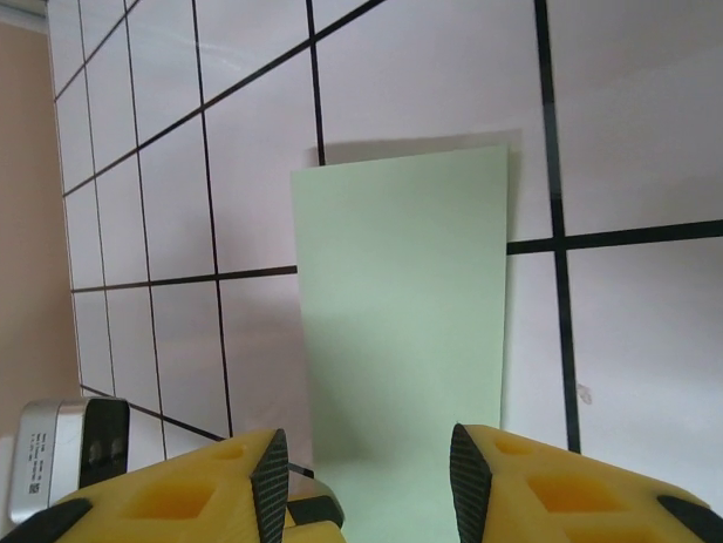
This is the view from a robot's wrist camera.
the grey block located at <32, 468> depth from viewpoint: 16.5 cm
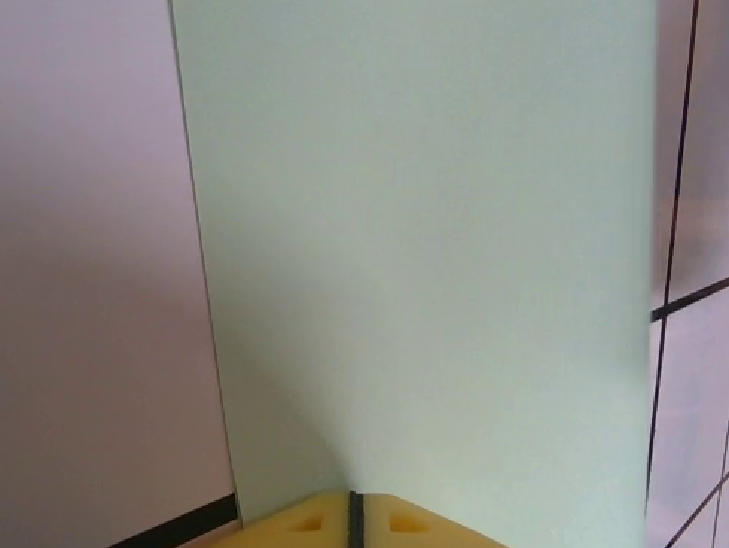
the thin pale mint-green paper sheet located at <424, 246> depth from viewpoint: 10.1 cm
